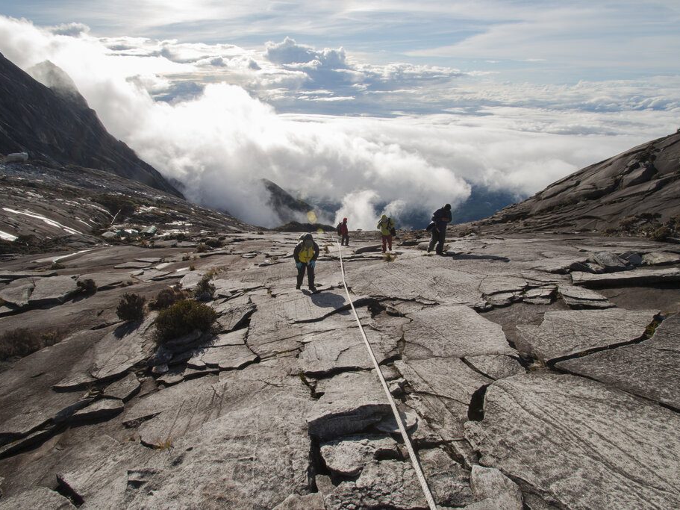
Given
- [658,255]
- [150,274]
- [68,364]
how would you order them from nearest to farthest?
1. [68,364]
2. [658,255]
3. [150,274]

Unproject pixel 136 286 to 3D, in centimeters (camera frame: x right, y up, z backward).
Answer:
(-835, -128, -1497)

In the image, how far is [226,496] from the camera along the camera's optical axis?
4444 mm

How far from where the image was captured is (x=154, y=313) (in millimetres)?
11233

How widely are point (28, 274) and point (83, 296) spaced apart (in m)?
5.11

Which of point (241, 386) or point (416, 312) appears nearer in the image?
point (241, 386)

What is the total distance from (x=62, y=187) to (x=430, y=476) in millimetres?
59790

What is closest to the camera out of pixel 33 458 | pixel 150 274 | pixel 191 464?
pixel 191 464

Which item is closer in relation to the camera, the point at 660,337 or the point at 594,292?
the point at 660,337

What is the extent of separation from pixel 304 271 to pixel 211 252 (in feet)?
37.9

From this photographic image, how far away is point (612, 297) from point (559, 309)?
4.86 feet

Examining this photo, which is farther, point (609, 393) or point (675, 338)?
point (675, 338)

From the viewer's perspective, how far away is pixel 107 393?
25.0ft

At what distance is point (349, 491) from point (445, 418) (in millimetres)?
1887

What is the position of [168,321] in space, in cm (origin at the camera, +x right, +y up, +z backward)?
(-450, -174, -960)

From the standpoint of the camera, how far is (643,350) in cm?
621

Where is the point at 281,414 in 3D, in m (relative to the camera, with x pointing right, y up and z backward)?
(-0.91, -2.49, -5.76)

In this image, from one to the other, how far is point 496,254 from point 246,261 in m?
12.1

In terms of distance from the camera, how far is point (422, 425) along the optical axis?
17.5 ft

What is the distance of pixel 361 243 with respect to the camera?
25762mm

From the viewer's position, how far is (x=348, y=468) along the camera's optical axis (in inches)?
181

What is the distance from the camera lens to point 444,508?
4056 millimetres

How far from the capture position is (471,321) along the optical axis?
8496 millimetres
